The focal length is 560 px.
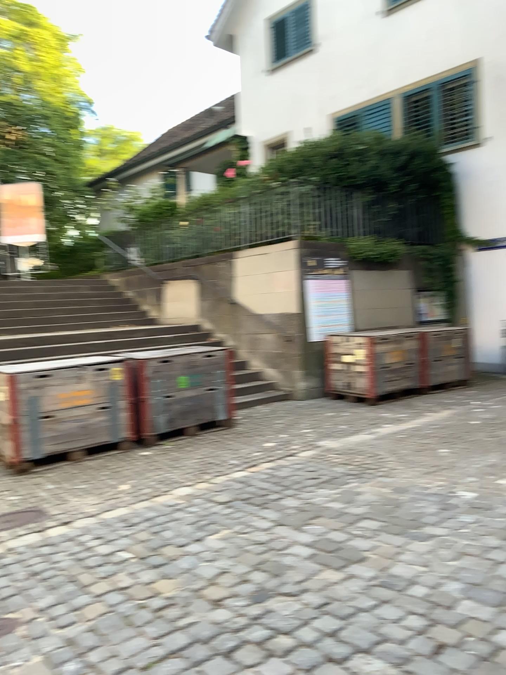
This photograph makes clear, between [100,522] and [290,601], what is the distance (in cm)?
177

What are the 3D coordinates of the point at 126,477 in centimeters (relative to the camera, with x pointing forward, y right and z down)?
(494, -110, 130)

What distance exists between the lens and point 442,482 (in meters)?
4.11

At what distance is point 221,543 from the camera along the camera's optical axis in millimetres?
3346

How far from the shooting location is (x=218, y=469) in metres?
4.96

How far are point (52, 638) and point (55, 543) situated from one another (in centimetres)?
113

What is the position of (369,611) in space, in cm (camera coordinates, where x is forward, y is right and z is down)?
(243, 51, 122)

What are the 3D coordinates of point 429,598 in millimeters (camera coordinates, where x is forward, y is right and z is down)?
(2500, 792, 1196)

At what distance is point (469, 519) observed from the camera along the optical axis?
11.1 ft

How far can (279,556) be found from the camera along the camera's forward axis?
309cm

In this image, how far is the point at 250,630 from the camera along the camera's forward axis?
2381mm

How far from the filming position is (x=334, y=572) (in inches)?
112

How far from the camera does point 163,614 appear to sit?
8.52ft

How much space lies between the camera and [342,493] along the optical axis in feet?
13.3
